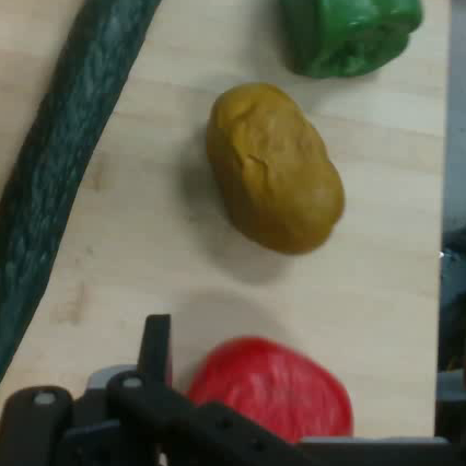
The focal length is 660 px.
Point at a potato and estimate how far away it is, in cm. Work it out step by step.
Location: (280, 185)
Edge pixels: (234, 89), (309, 249)
Span in the image = √((309 - 234)² + (249 - 89)²) = 177 px
Physical span ≈ 8.9 cm
Distance = focal length × physical span / span in the image = 660 × 8.9 / 177 = 33.2 cm
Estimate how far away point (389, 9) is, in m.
0.337
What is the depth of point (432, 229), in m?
0.378
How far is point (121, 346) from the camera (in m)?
0.337
